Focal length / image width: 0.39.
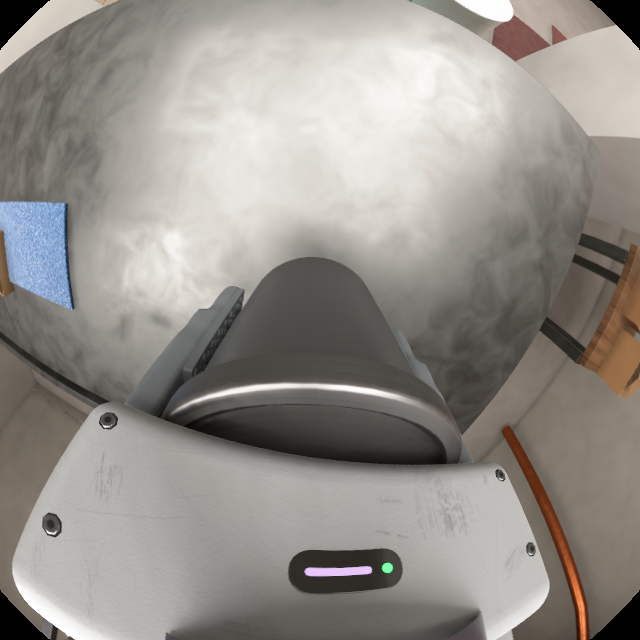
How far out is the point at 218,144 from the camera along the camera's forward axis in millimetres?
183

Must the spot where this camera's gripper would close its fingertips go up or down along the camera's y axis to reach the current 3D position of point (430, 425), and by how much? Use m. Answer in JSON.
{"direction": "down", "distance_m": 0.021}

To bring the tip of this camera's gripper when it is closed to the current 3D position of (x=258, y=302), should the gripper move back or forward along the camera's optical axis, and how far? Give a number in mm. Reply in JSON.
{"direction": "back", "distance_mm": 55}

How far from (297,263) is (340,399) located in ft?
0.317

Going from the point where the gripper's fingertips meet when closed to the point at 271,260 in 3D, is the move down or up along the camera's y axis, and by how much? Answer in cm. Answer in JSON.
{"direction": "up", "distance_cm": 5.9}

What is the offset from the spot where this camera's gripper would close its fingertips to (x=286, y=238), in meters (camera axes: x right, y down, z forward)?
(-0.028, -0.078, 0.083)

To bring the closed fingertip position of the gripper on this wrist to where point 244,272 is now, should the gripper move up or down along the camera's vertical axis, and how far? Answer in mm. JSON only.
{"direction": "up", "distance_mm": 49}

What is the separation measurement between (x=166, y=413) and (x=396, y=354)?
0.061m

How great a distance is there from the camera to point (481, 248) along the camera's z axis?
9.07 inches

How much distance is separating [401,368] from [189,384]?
2.02 inches

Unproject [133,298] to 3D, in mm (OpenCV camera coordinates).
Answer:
(-232, -27, 254)

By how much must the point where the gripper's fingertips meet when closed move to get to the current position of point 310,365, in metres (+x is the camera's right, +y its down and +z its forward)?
(0.002, 0.007, -0.102)

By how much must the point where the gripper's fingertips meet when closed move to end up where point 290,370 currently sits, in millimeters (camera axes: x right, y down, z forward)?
(-1, 8, -104)

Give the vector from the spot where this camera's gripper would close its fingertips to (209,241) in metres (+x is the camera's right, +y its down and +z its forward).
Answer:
(-0.107, -0.079, 0.081)

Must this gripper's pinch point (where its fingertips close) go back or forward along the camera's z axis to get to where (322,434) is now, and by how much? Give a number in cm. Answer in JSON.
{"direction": "back", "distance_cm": 9.7}

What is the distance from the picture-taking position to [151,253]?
0.752 feet

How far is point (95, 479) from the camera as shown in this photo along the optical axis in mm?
24

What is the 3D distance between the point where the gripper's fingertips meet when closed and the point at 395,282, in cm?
13.8

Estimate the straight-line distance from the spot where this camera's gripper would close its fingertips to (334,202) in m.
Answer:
0.129

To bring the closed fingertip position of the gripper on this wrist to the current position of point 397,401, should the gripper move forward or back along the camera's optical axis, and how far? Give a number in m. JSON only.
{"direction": "back", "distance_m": 0.104}
